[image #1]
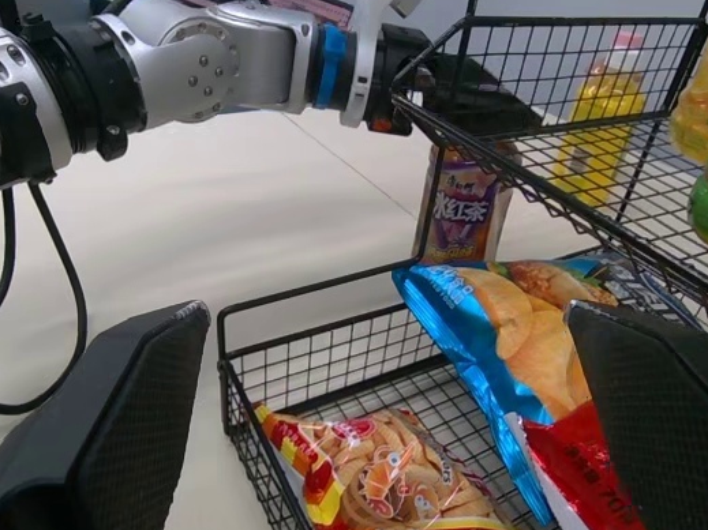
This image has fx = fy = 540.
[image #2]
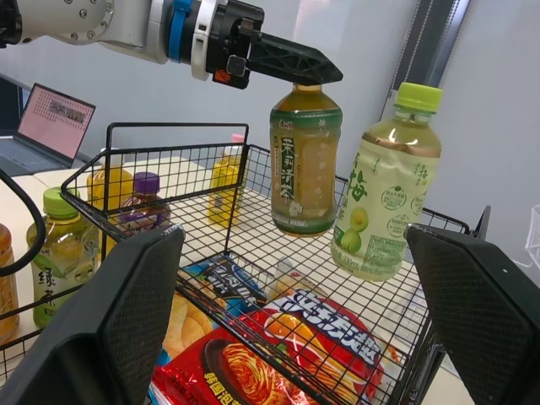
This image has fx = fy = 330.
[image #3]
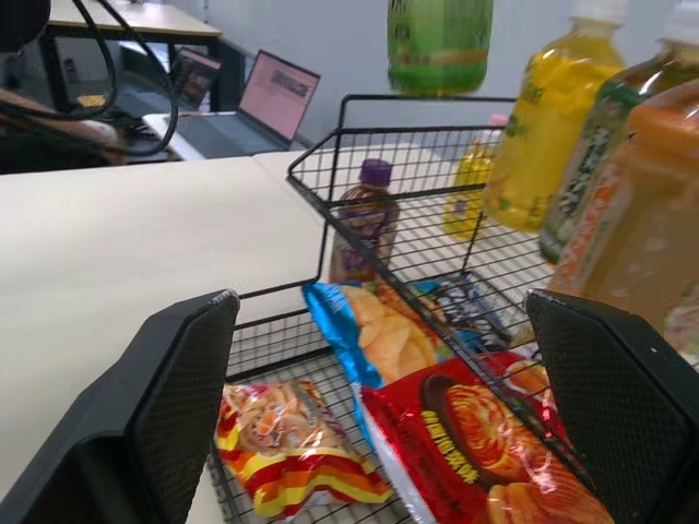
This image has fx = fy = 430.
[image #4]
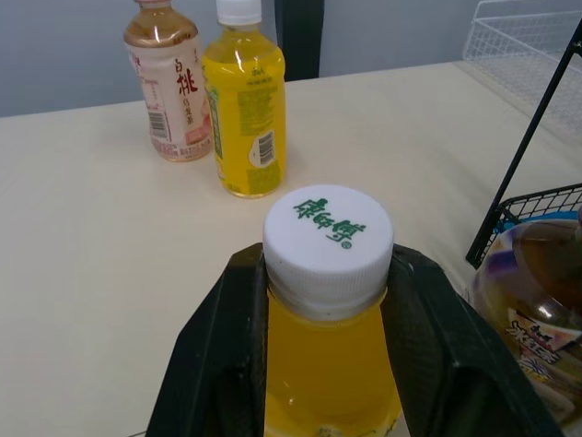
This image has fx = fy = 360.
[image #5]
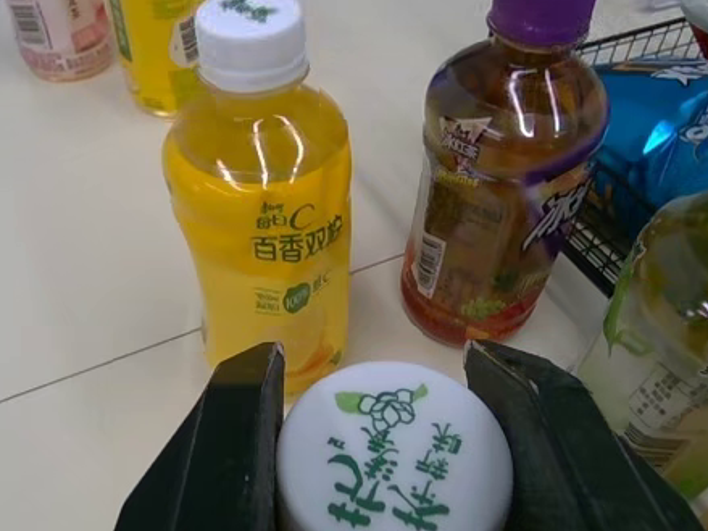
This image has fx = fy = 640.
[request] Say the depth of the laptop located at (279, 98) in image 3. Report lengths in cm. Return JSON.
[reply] {"value_cm": 121.1}
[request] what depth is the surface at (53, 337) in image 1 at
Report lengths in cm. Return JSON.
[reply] {"value_cm": 33.5}
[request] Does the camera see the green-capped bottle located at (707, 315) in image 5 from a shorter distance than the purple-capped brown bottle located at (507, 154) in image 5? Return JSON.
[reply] {"value": true}
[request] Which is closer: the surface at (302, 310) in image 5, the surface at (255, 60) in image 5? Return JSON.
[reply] {"value": "surface at (255, 60) in image 5"}
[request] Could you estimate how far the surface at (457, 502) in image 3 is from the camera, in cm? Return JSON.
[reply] {"value_cm": 22.5}
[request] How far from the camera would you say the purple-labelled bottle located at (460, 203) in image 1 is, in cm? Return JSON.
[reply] {"value_cm": 34.4}
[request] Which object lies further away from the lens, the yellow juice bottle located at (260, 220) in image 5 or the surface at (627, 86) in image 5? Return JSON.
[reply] {"value": "surface at (627, 86) in image 5"}
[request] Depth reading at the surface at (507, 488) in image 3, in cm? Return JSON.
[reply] {"value_cm": 22.2}
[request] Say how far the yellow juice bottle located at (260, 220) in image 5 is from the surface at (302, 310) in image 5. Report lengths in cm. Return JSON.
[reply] {"value_cm": 4.6}
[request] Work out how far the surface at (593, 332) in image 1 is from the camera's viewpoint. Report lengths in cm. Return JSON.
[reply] {"value_cm": 9.4}
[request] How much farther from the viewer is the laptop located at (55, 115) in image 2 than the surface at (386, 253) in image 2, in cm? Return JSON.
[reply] {"value_cm": 83.6}
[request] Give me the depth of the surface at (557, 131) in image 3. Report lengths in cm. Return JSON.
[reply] {"value_cm": 26.7}
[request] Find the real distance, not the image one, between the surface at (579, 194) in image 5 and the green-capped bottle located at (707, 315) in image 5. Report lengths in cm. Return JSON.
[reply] {"value_cm": 8.2}
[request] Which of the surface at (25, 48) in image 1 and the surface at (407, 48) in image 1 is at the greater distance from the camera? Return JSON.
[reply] {"value": "surface at (407, 48) in image 1"}
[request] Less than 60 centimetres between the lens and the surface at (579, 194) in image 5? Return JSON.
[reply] {"value": true}
